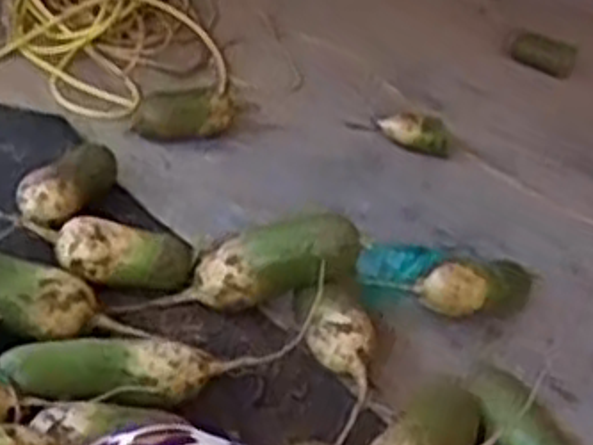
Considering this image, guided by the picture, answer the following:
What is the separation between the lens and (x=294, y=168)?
1321 mm

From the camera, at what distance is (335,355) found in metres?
1.074

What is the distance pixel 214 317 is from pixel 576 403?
1.281 ft

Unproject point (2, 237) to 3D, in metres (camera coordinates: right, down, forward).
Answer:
(-0.292, 0.015, 1.094)

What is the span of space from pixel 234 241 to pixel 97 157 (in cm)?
19.6

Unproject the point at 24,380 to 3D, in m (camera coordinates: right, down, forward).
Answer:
(-0.235, 0.136, 0.947)

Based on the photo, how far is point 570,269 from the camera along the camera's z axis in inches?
51.20

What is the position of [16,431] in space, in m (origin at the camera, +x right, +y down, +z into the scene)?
(-0.210, 0.157, 0.822)

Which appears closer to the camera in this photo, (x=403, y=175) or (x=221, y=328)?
(x=221, y=328)

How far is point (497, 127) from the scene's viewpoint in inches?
56.73

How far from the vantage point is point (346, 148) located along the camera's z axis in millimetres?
1373

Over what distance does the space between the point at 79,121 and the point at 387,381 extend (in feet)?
1.559

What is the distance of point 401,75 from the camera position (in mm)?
1492

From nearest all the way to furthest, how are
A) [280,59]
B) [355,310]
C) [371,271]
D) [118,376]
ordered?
[118,376] → [355,310] → [371,271] → [280,59]

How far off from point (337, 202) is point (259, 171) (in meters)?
0.101

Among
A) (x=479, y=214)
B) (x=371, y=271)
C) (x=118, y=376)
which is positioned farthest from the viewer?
(x=479, y=214)

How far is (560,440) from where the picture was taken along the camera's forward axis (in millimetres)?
1035

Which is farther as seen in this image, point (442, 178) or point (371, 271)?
point (442, 178)

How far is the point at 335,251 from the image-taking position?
1081 millimetres

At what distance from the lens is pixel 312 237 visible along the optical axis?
105.2 centimetres

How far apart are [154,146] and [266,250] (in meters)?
0.269

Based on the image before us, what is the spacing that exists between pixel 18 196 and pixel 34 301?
6.94 inches

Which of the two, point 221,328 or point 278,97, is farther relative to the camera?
point 278,97
